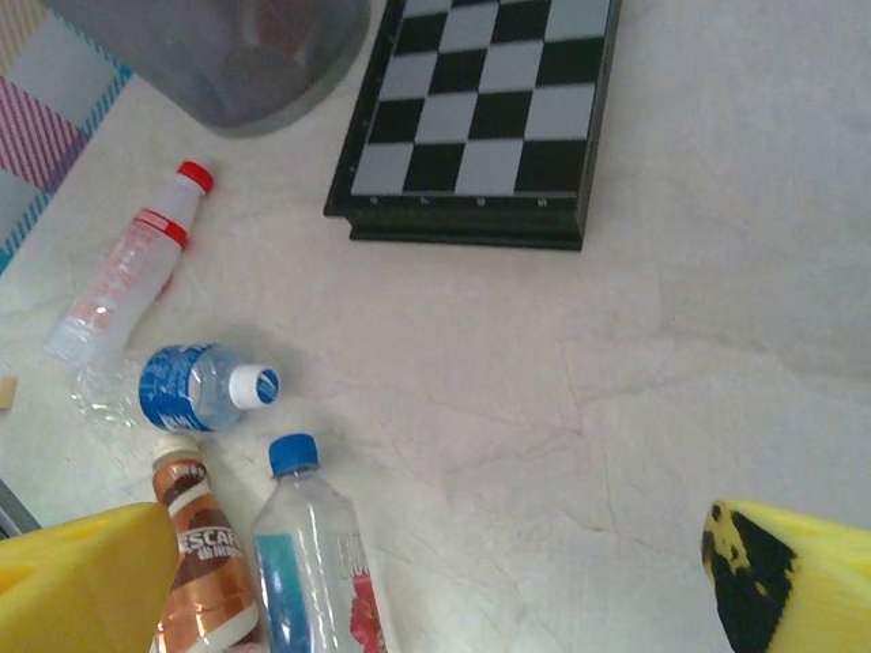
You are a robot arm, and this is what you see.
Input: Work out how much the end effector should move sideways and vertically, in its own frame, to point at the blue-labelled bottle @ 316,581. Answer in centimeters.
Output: left: 6.4 centimeters, down: 18.3 centimeters
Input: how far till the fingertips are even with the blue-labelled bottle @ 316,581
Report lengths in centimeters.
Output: 13.4 centimeters
